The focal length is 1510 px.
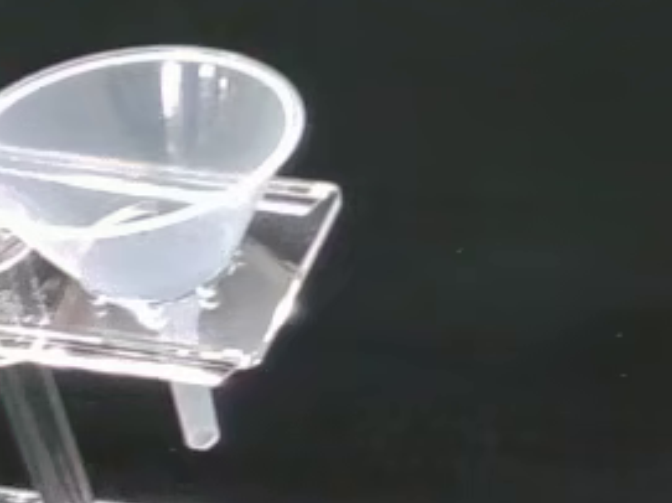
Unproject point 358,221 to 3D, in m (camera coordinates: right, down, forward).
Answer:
(0.011, -0.014, 0.737)

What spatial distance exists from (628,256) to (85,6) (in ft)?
1.28

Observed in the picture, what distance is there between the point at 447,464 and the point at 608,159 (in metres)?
0.22

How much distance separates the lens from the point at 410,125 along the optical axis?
2.608ft

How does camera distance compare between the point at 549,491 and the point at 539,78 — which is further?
the point at 539,78

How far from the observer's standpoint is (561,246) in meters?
0.71

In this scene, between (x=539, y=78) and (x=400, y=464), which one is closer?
(x=400, y=464)

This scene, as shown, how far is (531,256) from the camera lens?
704 millimetres

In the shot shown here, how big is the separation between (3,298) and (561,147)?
1.308 feet

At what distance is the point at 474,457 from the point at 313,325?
109 mm

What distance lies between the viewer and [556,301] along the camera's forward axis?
678mm

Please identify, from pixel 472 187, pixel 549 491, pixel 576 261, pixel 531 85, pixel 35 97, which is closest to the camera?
pixel 35 97

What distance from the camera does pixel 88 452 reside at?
638 mm

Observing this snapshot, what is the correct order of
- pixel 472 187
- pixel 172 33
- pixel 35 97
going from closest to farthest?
pixel 35 97, pixel 472 187, pixel 172 33

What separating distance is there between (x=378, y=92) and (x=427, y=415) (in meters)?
0.25

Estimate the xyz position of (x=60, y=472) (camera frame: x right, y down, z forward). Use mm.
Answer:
(-88, 72, 511)

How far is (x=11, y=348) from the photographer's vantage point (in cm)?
42.2

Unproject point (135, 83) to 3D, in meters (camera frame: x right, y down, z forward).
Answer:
(-0.057, -0.049, 0.446)

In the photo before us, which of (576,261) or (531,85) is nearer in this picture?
(576,261)

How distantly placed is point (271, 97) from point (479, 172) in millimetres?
353

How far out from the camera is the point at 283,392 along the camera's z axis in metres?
0.65

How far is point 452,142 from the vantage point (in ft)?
2.56

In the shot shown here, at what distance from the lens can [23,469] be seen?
634mm
